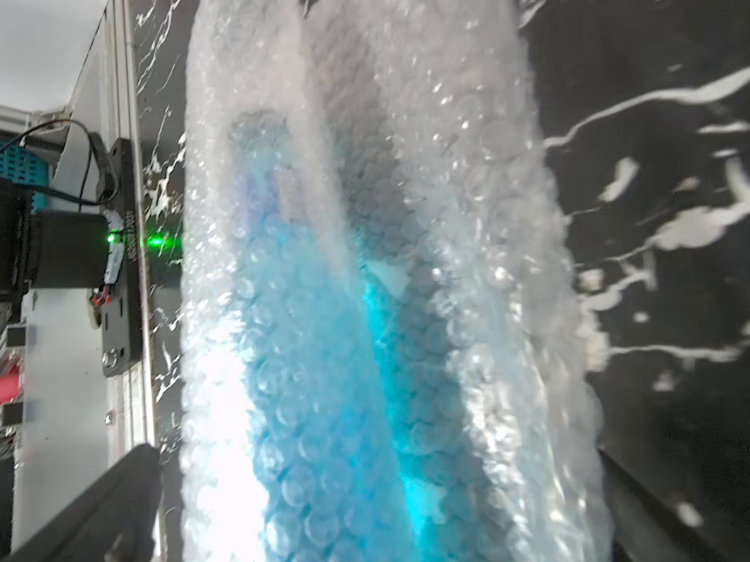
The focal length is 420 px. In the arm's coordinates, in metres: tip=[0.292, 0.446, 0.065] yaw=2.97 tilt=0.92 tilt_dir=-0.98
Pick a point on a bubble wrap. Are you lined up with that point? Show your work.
Bubble wrap: at (450, 421)
Where the gripper would land if lowered vertically: (470, 423)
Gap right in the picture ≈ -0.007 m
Gap up in the picture ≈ -0.001 m
Picture right, in the arm's axes = (cos(yaw), sin(yaw)) = (cos(2.97), sin(2.97)) = (-0.985, 0.171)
Picture up, in the arm's axes = (-sin(yaw), cos(yaw)) = (-0.171, -0.985)
Move = gap right × picture right + gap up × picture up = -0.007 × (-0.985, 0.171) + (-0.001) × (-0.171, -0.985) = (0.007, 0.000) m
Target = tip + move = (0.292, 0.446) + (0.007, 0.000) = (0.299, 0.446) m
Distance to move = √(0.007² + 0.000²) = 0.007 m
Lined up (within 0.02 m)? 0.007 < 0.02, so yes
